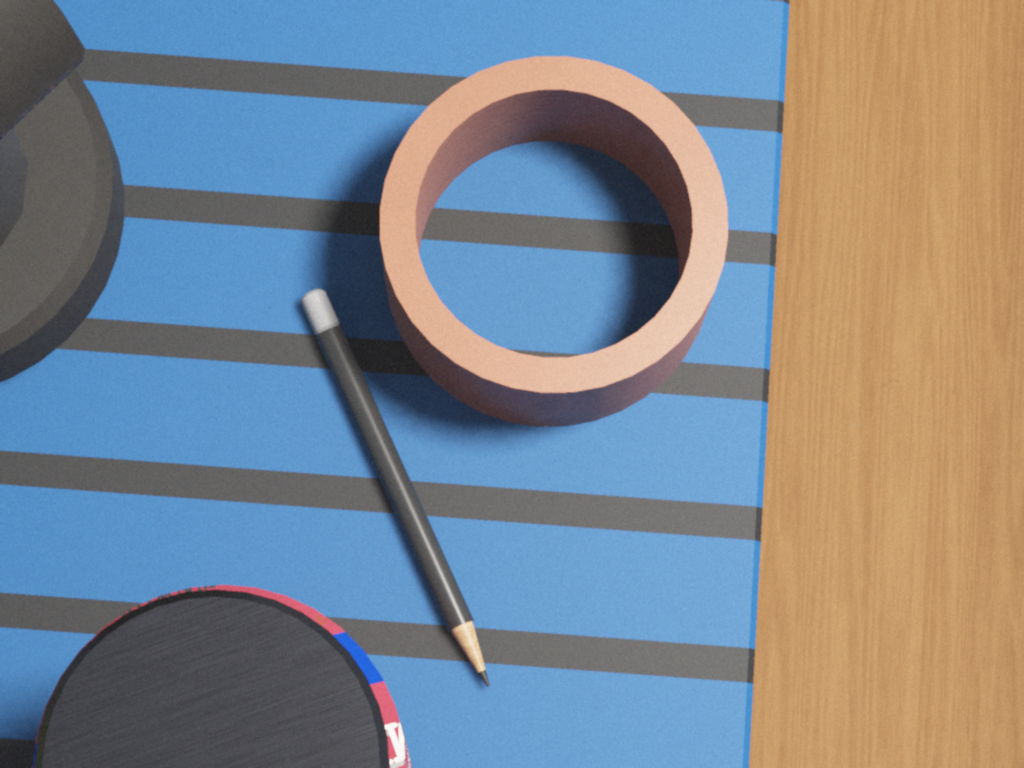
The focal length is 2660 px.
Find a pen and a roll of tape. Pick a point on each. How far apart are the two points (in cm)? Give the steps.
Pen: at (393, 475), depth ≈ 75.2 cm
Roll of tape: at (573, 117), depth ≈ 75.7 cm
Difference across the image ≈ 11.4 cm
Depth difference = 75.7 - 75.2 = 0.5 cm
Distance = √(difference across the image² + depth difference²) = √(11.4² + 0.5²) = 11.4 cm
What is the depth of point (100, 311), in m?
0.77
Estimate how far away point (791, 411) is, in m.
1.40
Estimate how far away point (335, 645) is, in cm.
61.3
